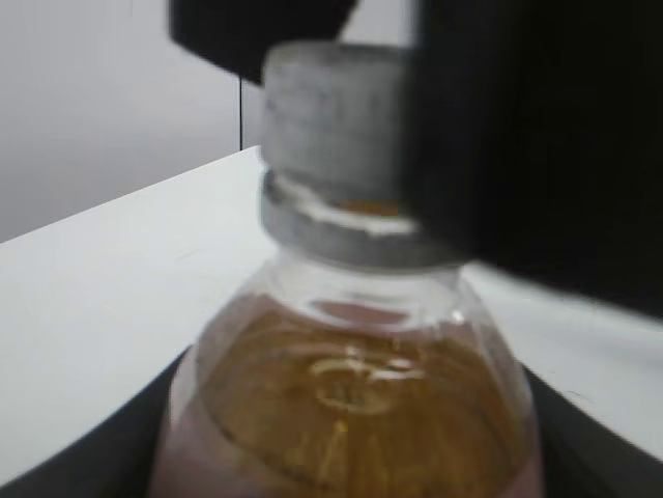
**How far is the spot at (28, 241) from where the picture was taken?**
44.5 cm

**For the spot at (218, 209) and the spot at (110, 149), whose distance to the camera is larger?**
the spot at (110, 149)

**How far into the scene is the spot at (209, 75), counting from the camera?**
70.8 cm

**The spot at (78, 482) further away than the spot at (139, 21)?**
no

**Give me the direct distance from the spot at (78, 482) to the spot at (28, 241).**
44.1 cm

